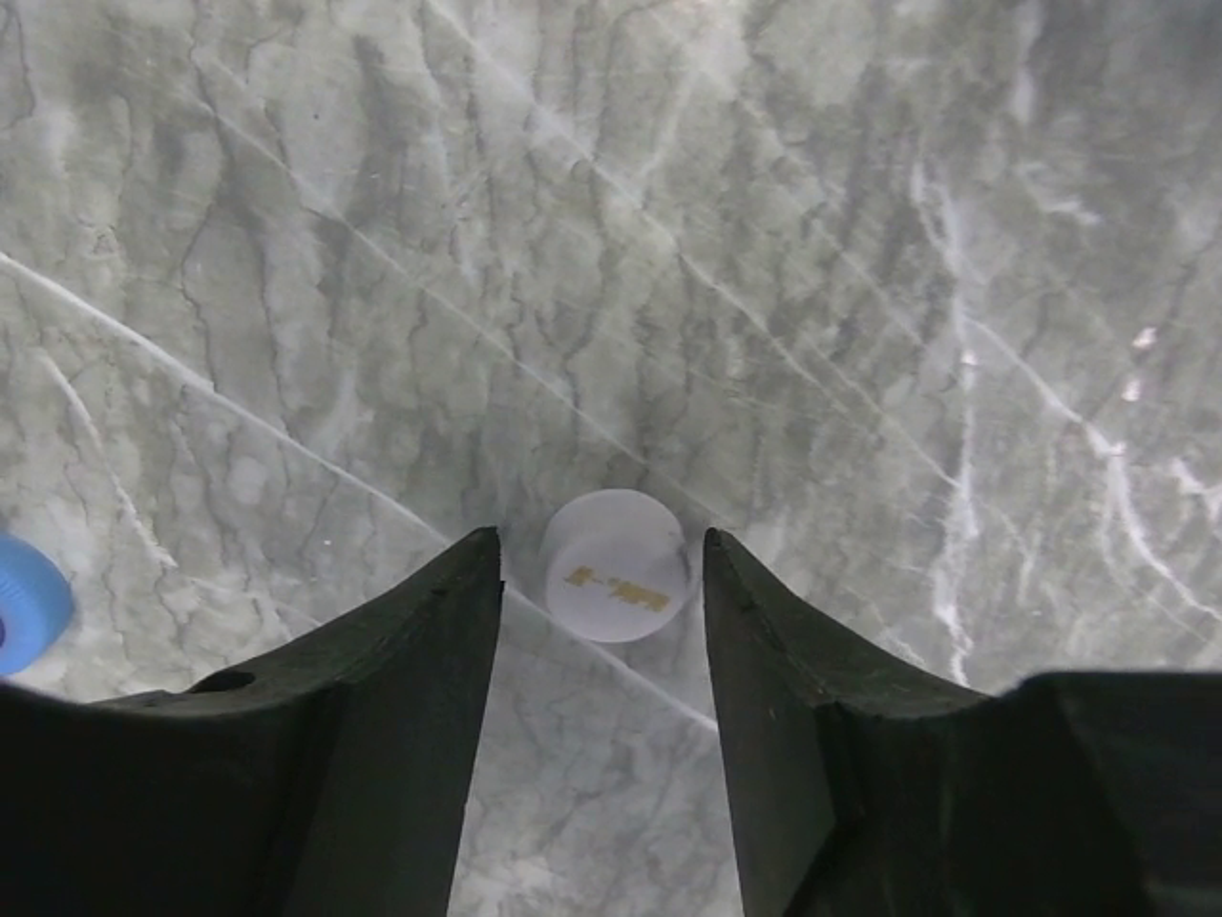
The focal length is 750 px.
1. Viewed from the camera, which direction does the white cap at column 617, row 581 move if it trades places with the small round blue plastic cap at column 35, row 593: right or left? Return JSON.
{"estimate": "left"}
2. If a sheet slid horizontally across the camera's lens and covered the white cap at column 617, row 581 before the small round blue plastic cap at column 35, row 593, which side did it come in from, right or left? Return JSON.
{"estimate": "right"}
